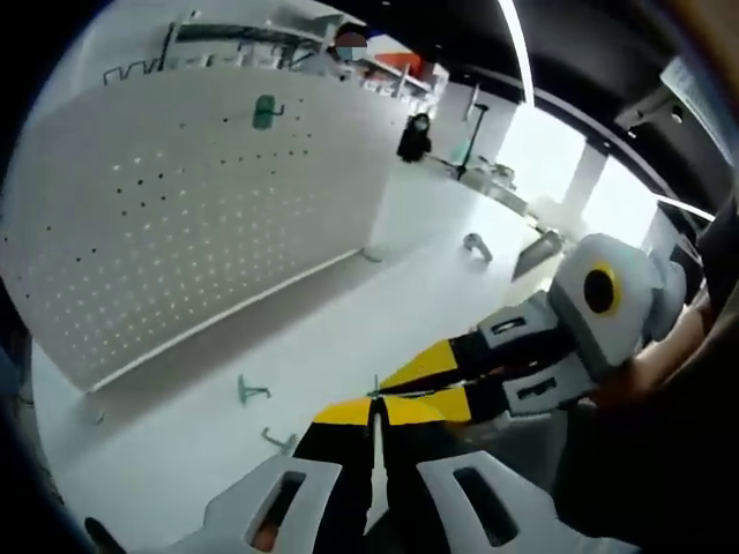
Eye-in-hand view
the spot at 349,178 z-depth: 42.2 centimeters
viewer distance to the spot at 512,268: 80.7 centimeters
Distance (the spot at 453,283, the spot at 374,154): 37.5 centimeters
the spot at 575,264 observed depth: 10.7 centimeters
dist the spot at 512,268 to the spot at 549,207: 478.0 centimeters
